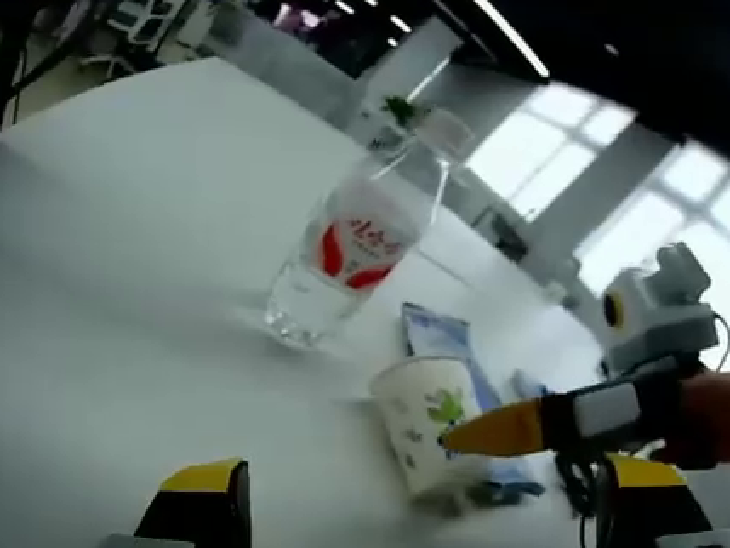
From where the camera stands, is the spot at (x=320, y=31) or the spot at (x=485, y=502) closer? Return JSON.
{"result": "spot at (x=485, y=502)"}
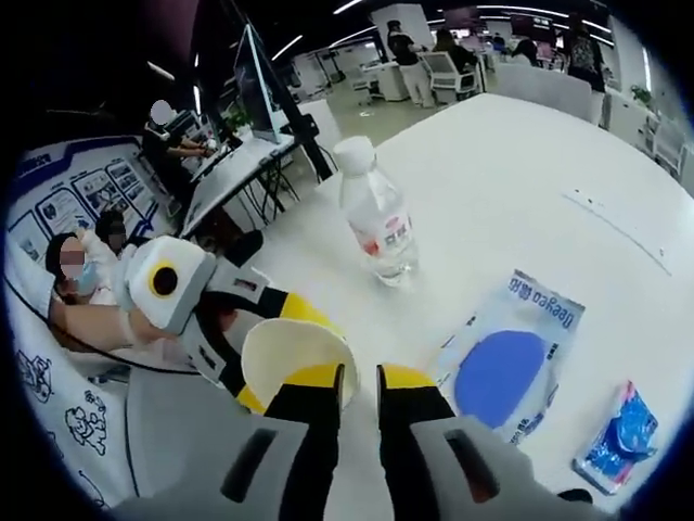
From where the camera stands, is the spot at (x=425, y=228) or the spot at (x=288, y=164) closer? Return JSON.
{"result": "spot at (x=425, y=228)"}
